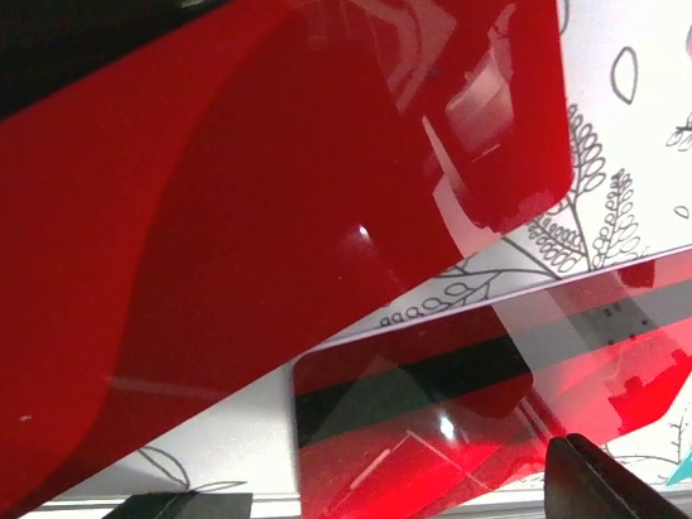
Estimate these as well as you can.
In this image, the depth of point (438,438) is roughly 8.6 cm.
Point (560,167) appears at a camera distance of 6.0 cm.
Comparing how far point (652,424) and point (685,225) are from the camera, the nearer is point (685,225).
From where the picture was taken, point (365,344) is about 6.6 cm away.
